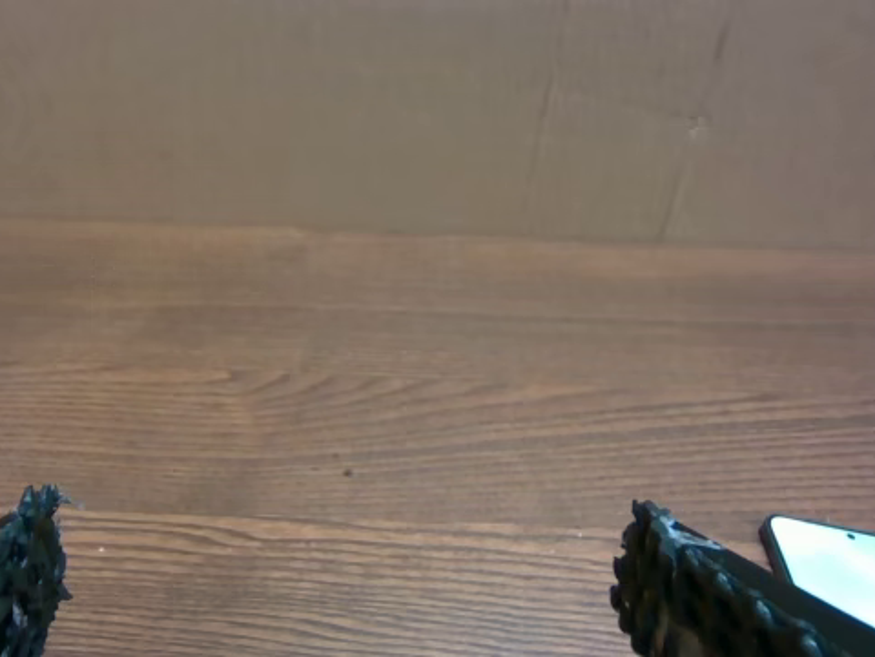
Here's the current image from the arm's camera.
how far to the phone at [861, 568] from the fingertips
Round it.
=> 12 in
